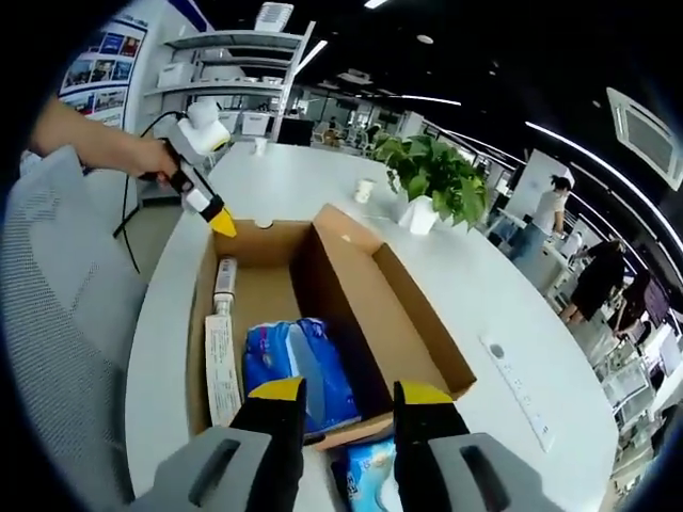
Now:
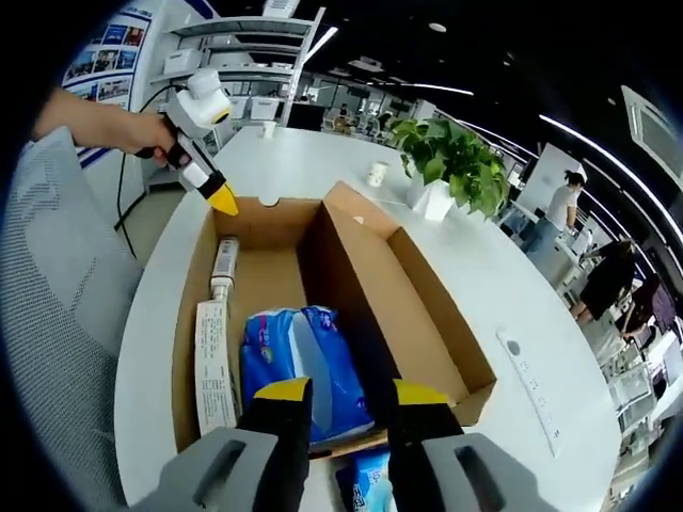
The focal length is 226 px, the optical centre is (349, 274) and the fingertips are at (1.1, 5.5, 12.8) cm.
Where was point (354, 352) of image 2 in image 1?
[343, 356]
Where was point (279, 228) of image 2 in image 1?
[273, 248]
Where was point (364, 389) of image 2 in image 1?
[352, 388]
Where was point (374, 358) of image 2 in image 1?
[360, 362]
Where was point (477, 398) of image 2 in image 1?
[458, 396]
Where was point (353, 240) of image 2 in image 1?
[340, 258]
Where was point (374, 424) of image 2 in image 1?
[361, 417]
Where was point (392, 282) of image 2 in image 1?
[376, 295]
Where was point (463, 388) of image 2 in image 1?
[445, 388]
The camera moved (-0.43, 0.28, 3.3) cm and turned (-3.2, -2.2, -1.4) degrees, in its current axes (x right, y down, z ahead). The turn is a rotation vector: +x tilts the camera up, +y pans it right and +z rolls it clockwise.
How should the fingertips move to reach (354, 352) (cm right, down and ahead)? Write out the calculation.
Same point in image 1: (343, 356)
Lens distortion: too large to triangulate
Depth ≈ 19.7 cm
Right of the camera ≈ 0.4 cm
Down from the camera ≈ 7.0 cm
Offset = (right, down, depth) - fingertips = (0.4, 7.0, 19.7) - (1.1, 5.5, 12.8) = (-0.7, 1.5, 6.9) cm
Would the fingertips close on that exact spot? no
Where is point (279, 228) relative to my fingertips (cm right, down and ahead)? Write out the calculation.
Same point in image 1: (273, 248)
Lens distortion: small
Corrected for the turn = (273, 248) rotated by (3.2, 2.2, 1.4) degrees = (283, 234)
Shift in y = 234 - 228 = 6 px, too small to triangulate
Depth ≈ 31.2 cm
Right of the camera ≈ -10.3 cm
Down from the camera ≈ -6.7 cm
Offset = (right, down, depth) - fingertips = (-10.3, -6.7, 31.2) - (1.1, 5.5, 12.8) = (-11.4, -12.2, 18.4) cm
Would the fingertips close on that exact spot? no
